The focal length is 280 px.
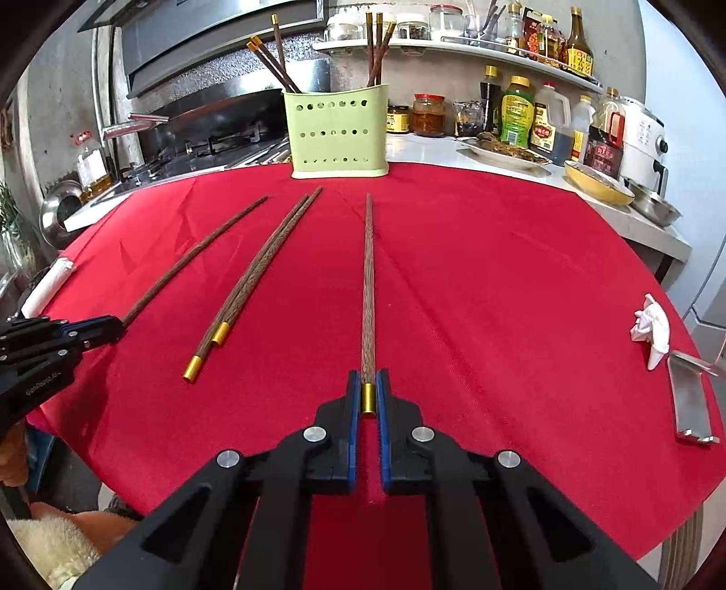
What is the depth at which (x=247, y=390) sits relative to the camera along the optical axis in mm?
132

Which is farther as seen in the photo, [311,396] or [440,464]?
[311,396]

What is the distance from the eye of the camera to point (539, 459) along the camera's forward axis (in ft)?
0.33

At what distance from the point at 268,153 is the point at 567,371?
2.196 feet

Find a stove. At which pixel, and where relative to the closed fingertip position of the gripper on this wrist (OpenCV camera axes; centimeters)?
(204, 160), offset (-41.9, -42.1, 42.7)

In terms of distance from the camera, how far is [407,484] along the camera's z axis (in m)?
0.06

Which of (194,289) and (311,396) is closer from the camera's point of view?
(311,396)

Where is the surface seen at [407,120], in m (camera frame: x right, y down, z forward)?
(0.119, -0.547, 0.666)

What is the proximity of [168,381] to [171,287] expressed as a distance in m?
0.10

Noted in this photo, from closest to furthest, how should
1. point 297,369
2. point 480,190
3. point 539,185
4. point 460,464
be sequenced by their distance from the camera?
1. point 460,464
2. point 297,369
3. point 480,190
4. point 539,185

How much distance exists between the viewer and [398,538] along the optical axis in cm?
8.2

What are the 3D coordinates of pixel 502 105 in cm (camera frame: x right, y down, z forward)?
(39.1, -59.0, 57.3)

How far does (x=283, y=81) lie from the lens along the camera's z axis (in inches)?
10.12

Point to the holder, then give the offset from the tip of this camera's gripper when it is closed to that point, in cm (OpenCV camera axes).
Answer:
(336, 132), offset (-4.1, -27.5, 19.0)

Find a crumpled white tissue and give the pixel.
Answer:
(651, 329)

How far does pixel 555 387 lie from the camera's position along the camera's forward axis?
12.6 centimetres

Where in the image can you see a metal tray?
(690, 404)

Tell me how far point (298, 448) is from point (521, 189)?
0.43 meters

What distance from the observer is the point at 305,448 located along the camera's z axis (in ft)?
0.23

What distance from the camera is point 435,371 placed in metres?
0.14

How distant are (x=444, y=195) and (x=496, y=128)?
572 millimetres
